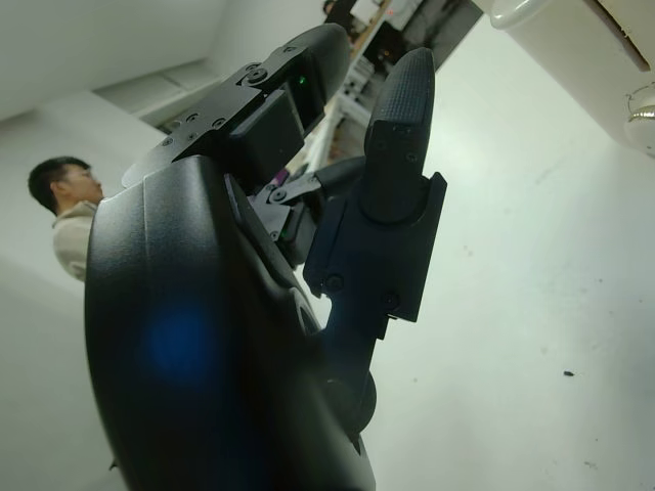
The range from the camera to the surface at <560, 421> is 5.9 inches.
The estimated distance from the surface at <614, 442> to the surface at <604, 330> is 2.0 inches.
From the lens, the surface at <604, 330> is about 6.0 inches away.
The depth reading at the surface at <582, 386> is 5.8 inches.
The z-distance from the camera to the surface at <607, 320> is 6.0 inches.
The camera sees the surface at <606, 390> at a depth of 5.5 inches.
